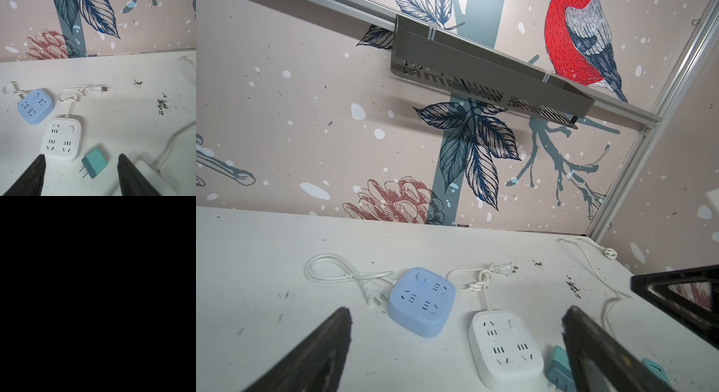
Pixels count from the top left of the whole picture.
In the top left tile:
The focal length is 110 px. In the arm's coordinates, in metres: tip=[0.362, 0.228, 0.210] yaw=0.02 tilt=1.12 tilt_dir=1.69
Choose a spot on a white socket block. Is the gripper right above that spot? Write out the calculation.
White socket block: pixel (62, 139)
Spot straight below the gripper: (97, 173)
Gap right in the image ≈ -0.080 m
Gap up in the image ≈ 0.070 m
Image right, in the arm's axes = (cos(yaw), sin(yaw)) = (cos(0.02), sin(0.02)) = (1.000, 0.020)
Image up, in the arm's axes = (-sin(yaw), cos(yaw)) = (-0.020, 1.000)
Move = gap right × image right + gap up × image up = -0.080 × (1.000, 0.020) + 0.070 × (-0.020, 1.000) = (-0.081, 0.068) m
Goal = tip + move = (0.362, 0.228) + (-0.081, 0.068) = (0.281, 0.296) m
Distance to move = √((-0.081)² + 0.068²) = 0.106 m
Lined up (within 0.02 m)? 0.106 ≥ 0.02, so no
